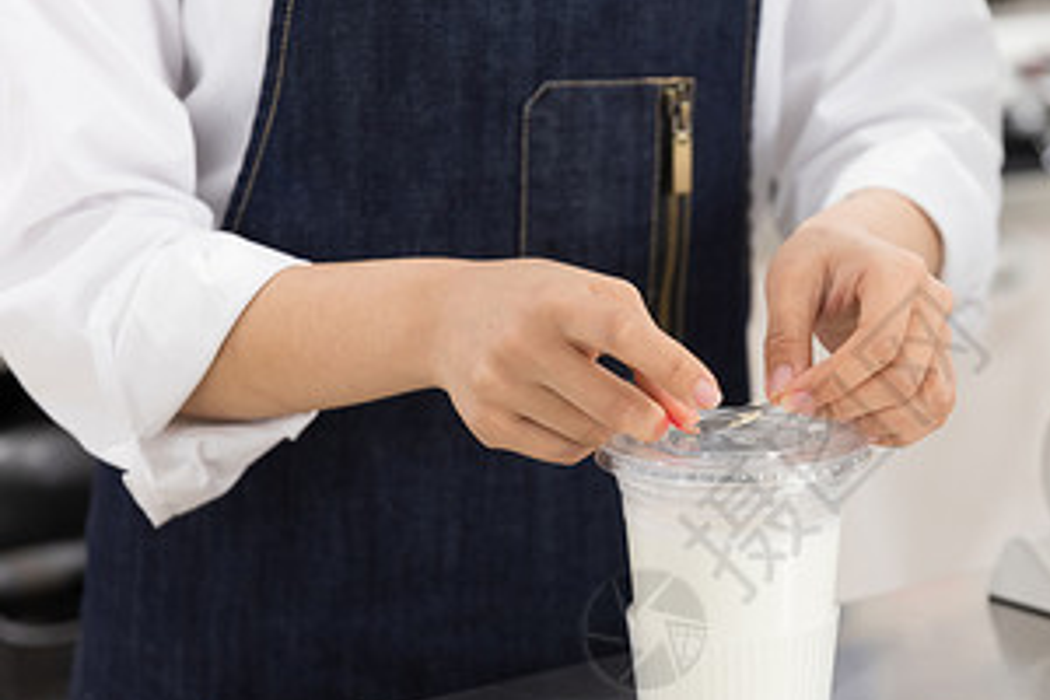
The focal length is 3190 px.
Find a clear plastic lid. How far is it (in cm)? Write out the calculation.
Location: (743, 449)
Edge pixels: (596, 456), (869, 446)
Size in the image = sqrt((869 - 596)^2 + (456 - 446)^2) = 273 px
True size ≈ 9.6 cm
Distance from the camera = focal length * true size / size in the image = 3190 * 9.6 / 273 = 112.2 cm
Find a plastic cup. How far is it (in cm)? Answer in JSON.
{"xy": [736, 586], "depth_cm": 112.7}
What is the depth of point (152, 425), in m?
1.190
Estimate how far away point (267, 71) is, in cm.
126.4
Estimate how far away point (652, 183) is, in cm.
136.2
